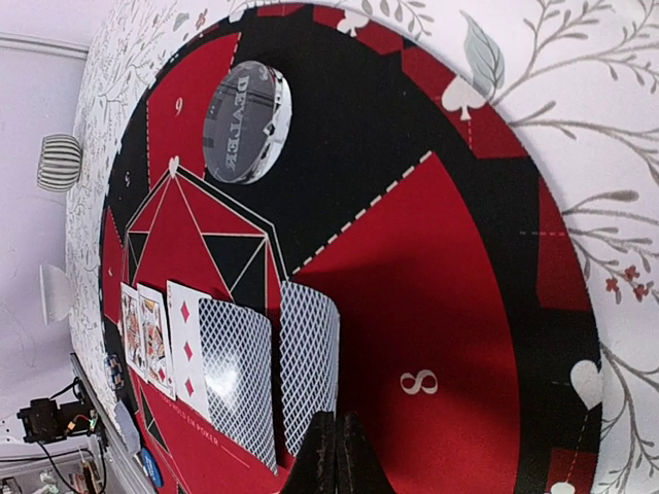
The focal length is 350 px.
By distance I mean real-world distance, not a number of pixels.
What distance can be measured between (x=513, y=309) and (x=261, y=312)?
0.357 feet

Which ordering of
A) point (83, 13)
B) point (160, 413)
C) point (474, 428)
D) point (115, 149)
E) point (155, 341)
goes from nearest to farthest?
point (474, 428) → point (155, 341) → point (160, 413) → point (115, 149) → point (83, 13)

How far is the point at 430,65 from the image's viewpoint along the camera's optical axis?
10.1 cm

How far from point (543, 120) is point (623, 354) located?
0.223ft

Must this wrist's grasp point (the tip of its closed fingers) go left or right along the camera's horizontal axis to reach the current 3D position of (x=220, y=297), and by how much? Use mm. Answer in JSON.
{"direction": "left", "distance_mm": 60}

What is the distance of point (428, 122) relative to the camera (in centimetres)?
10.3

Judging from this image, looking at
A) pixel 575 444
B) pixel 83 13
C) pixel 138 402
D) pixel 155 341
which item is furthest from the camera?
pixel 83 13

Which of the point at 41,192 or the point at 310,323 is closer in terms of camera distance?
the point at 310,323

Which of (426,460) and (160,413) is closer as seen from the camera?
(426,460)

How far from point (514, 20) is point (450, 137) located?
45 mm

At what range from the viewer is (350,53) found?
121 mm

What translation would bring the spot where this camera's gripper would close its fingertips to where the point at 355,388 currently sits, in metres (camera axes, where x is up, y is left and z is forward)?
(-0.001, -0.008, 0.030)

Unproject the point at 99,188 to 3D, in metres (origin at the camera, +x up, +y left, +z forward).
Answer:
(0.073, 0.298, 0.380)

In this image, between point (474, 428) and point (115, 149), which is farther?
point (115, 149)

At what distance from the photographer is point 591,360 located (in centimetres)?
7.3

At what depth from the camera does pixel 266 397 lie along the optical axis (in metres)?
0.148

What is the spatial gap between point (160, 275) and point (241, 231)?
0.356 ft

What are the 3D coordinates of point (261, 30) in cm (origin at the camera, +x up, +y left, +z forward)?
(11.2, 3.6, 15.7)

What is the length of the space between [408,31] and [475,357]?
0.111 metres

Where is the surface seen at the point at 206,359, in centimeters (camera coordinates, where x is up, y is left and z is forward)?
(-6.4, 7.0, 18.1)

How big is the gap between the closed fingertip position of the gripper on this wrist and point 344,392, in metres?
0.033

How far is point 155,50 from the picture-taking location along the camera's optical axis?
10.32 inches

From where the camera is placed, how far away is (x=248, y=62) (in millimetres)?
148

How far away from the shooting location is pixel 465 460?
95 mm

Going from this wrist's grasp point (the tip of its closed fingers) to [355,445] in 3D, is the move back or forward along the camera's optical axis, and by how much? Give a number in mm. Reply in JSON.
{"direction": "back", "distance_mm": 21}

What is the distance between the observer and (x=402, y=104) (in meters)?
0.109

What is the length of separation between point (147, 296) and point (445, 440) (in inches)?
9.13
